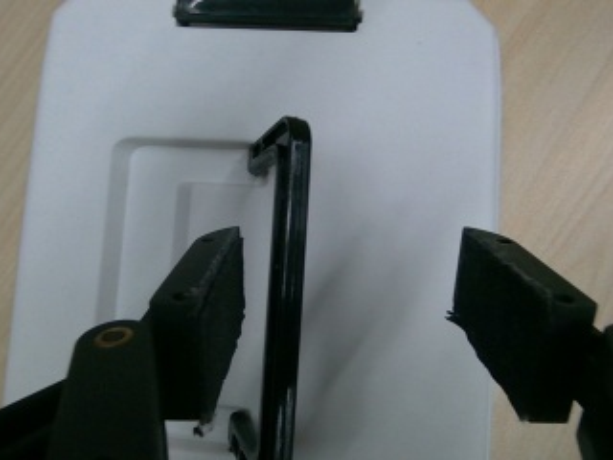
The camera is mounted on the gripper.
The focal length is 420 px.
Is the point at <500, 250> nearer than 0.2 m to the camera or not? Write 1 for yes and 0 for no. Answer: 1
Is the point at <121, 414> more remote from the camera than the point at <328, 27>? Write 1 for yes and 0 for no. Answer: 0
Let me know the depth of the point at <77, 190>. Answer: ~0.156 m
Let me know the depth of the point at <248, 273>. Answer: ~0.152 m
